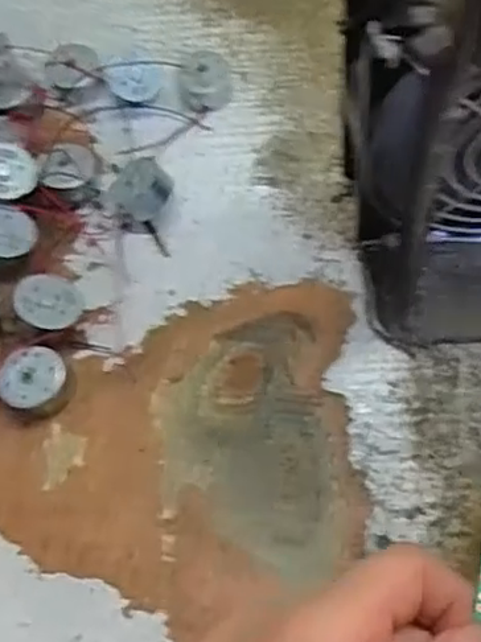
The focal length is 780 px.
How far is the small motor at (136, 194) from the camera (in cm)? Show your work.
Edges: (153, 158), (117, 212)
Physical span ≈ 2.7 cm
Span in pixels = √((153 − 117)² + (212 − 158)²) = 65 px
Distance from the camera = focal length × physical span / span in pixels = 780 × 2.7 / 65 = 32.4 cm
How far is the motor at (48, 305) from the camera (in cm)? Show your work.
Edges: (12, 302), (84, 302)
Physical span ≈ 2.7 cm
Span in pixels = 84 − 12 = 72 px
Distance from the camera = focal length × physical span / span in pixels = 780 × 2.7 / 72 = 29.2 cm
